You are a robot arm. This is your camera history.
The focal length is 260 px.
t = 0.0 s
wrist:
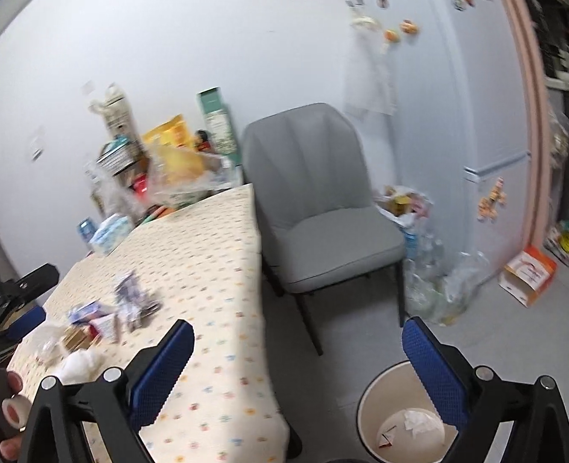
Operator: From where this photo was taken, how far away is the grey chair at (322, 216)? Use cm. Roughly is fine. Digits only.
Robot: 107
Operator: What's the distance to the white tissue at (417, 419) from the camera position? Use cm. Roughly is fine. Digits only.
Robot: 49
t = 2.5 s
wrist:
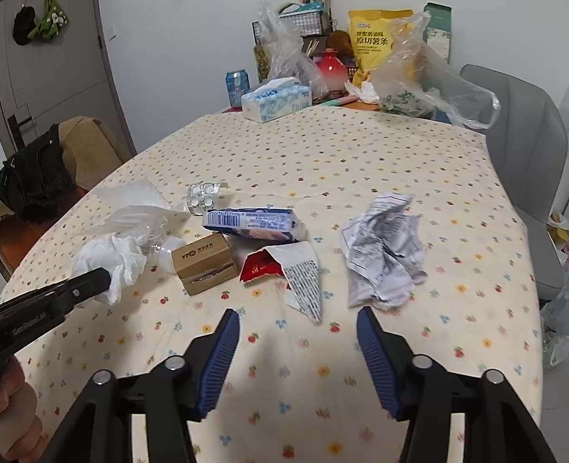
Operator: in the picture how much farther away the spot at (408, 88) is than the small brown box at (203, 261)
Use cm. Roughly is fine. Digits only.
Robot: 16
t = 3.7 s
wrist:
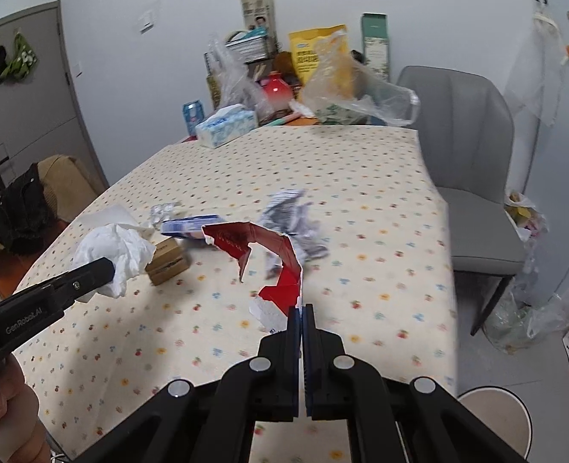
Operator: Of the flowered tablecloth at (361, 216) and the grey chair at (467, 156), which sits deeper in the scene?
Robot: grey chair
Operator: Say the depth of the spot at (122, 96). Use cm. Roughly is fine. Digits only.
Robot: 116
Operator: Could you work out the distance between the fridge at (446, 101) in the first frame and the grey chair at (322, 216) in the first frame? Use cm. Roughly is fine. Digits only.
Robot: 67
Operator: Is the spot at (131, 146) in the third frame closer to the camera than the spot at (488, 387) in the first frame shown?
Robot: nope
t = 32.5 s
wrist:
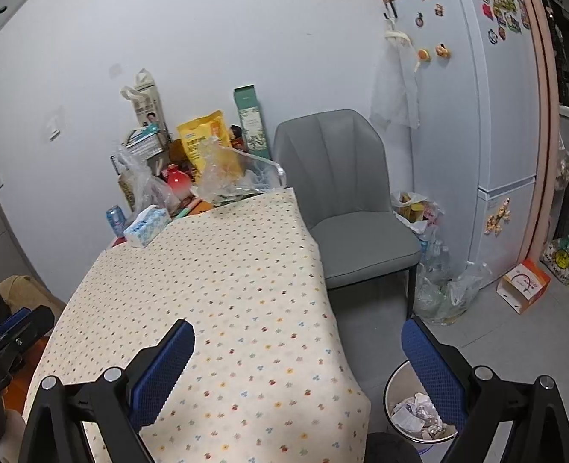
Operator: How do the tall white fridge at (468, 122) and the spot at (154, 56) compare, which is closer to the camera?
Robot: tall white fridge at (468, 122)
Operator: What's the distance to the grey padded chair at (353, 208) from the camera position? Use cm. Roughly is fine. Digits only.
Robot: 116
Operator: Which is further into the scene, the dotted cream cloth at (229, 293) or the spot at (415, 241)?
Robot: spot at (415, 241)
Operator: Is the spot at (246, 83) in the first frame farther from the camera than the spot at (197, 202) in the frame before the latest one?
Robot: yep
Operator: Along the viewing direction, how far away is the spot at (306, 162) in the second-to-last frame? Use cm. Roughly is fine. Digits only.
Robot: 44
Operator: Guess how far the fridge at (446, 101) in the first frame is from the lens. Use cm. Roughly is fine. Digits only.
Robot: 69
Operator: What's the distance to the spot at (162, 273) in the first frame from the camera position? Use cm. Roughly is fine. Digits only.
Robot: 42
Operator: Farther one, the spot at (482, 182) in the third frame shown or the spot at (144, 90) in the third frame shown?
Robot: spot at (144, 90) in the third frame shown
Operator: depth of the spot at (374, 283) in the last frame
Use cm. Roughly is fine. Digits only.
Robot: 132
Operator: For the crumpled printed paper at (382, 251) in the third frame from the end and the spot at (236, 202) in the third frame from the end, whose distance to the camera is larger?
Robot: spot at (236, 202) in the third frame from the end
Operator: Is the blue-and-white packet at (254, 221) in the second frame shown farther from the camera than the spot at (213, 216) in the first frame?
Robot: nope
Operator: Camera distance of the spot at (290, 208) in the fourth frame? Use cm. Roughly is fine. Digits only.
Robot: 67
